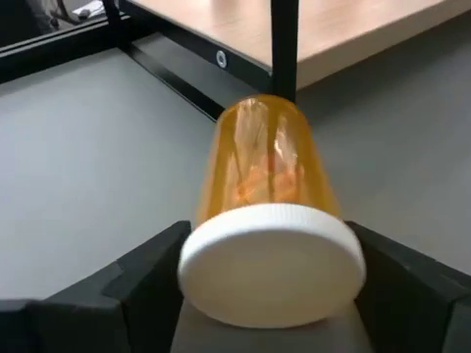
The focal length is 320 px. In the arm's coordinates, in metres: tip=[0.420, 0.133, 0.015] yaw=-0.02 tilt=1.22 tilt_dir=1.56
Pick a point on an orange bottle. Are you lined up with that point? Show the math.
Orange bottle: at (258, 168)
Spot straight below the gripper: (266, 234)
Offset right in the picture ≈ -0.004 m
Offset up in the picture ≈ -0.002 m
Picture right, in the arm's axes = (cos(yaw), sin(yaw)) = (cos(-0.02), sin(-0.02)) = (1.000, -0.020)
Picture up, in the arm's axes = (-sin(yaw), cos(yaw)) = (0.020, 1.000)
Move = offset right × picture right + offset up × picture up = -0.004 × (1.000, -0.020) + (-0.002) × (0.020, 1.000) = (-0.004, -0.002) m
Target = tip + move = (0.420, 0.133) + (-0.004, -0.002) = (0.416, 0.131) m
Distance to move = √((-0.004)² + (-0.002)²) = 0.004 m
Lined up (within 0.02 m)? 0.004 < 0.02, so yes
